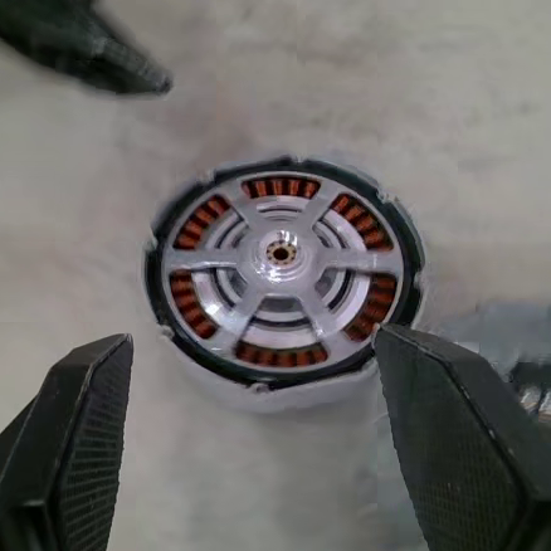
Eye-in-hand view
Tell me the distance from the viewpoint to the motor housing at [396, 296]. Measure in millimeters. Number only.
162
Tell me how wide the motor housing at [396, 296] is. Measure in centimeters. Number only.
9.5
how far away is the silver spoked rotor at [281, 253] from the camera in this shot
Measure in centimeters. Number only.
17.7
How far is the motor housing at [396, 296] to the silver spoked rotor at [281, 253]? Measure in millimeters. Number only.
42
